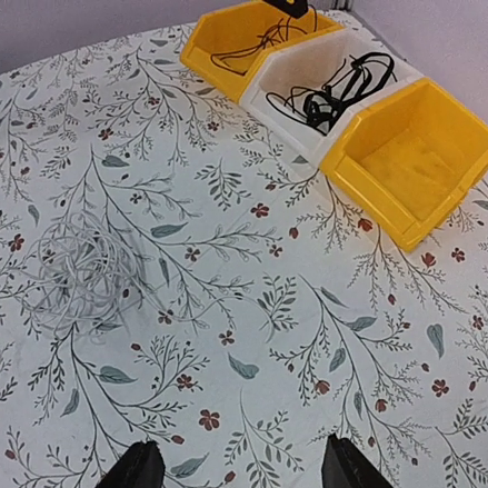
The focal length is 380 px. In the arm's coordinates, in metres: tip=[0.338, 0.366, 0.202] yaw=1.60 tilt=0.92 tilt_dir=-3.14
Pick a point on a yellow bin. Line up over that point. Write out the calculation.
Yellow bin: pixel (415, 150)
Spot straight below the gripper: (232, 450)
Error right in the image ≈ 0.224 m
Error up in the image ≈ 0.308 m
Image right, in the arm's axes = (cos(yaw), sin(yaw)) = (cos(1.60), sin(1.60)) = (-0.029, 1.000)
Image up, in the arm's axes = (-sin(yaw), cos(yaw)) = (-1.000, -0.029)
Move = error right × image right + error up × image up = 0.224 × (-0.029, 1.000) + 0.308 × (-1.000, -0.029) = (-0.314, 0.215) m
Goal = tip + move = (0.338, 0.366) + (-0.314, 0.215) = (0.024, 0.581) m
Length of the move = √((-0.314)² + 0.215²) = 0.381 m
Lined up before the move (within 0.02 m)? 0.381 ≥ 0.02, so no
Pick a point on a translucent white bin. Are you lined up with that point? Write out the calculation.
Translucent white bin: pixel (308, 63)
Spot straight below the gripper: (232, 450)
Error right in the image ≈ 0.094 m
Error up in the image ≈ 0.392 m
Image right, in the arm's axes = (cos(yaw), sin(yaw)) = (cos(1.60), sin(1.60)) = (-0.029, 1.000)
Image up, in the arm's axes = (-sin(yaw), cos(yaw)) = (-1.000, -0.029)
Move = error right × image right + error up × image up = 0.094 × (-0.029, 1.000) + 0.392 × (-1.000, -0.029) = (-0.395, 0.083) m
Goal = tip + move = (0.338, 0.366) + (-0.395, 0.083) = (-0.057, 0.449) m
Length of the move = √((-0.395)² + 0.083²) = 0.404 m
Lined up (within 0.02 m)? 0.404 ≥ 0.02, so no
